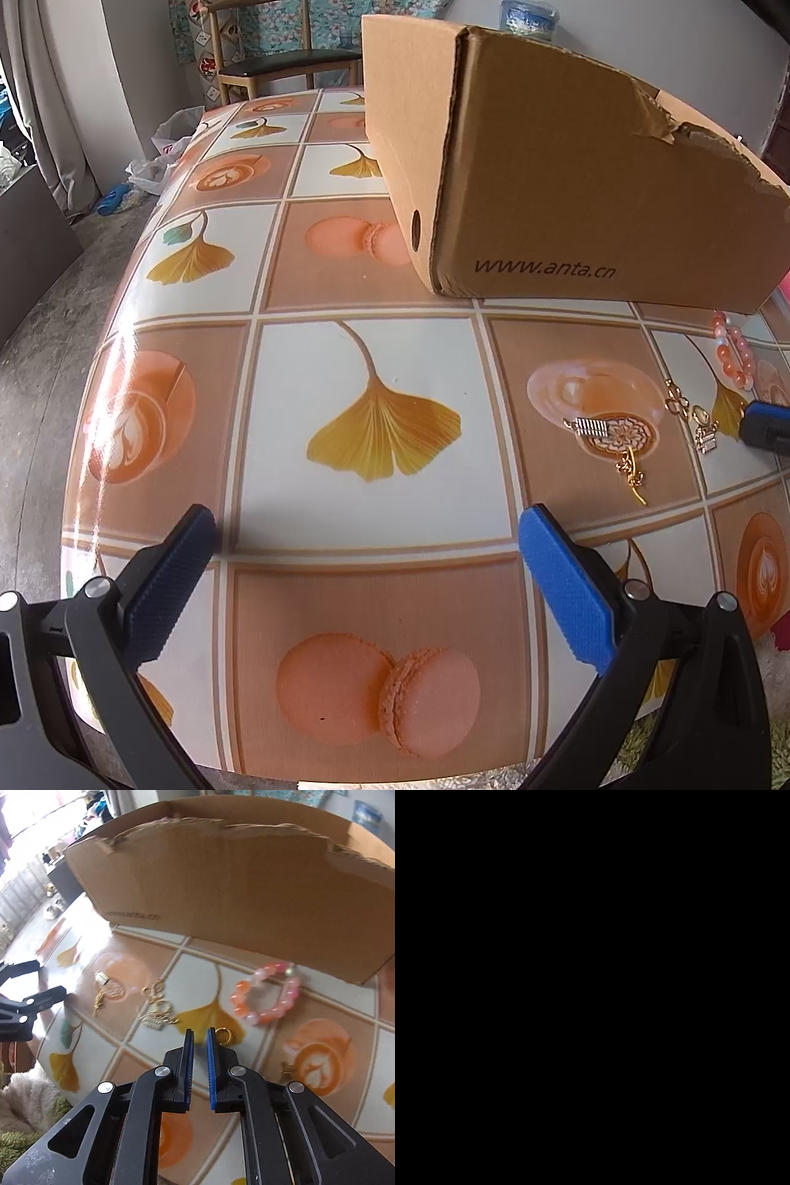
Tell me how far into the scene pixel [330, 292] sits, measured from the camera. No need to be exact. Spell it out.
six inches
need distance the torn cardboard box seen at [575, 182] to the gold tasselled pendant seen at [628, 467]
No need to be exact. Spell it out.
four inches
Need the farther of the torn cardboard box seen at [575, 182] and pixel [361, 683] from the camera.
the torn cardboard box seen at [575, 182]
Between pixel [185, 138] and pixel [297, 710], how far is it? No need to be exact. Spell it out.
sixty inches
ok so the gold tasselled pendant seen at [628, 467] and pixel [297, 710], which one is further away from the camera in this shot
the gold tasselled pendant seen at [628, 467]
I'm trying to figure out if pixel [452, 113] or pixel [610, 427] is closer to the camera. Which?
pixel [452, 113]
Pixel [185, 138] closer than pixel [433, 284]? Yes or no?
no
